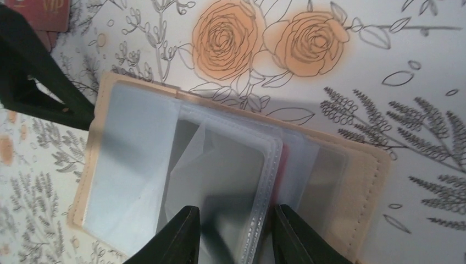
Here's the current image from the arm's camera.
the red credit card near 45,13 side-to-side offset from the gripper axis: 15.6 cm left
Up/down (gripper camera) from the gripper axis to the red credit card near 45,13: up
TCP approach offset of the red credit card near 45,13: 13.4 cm
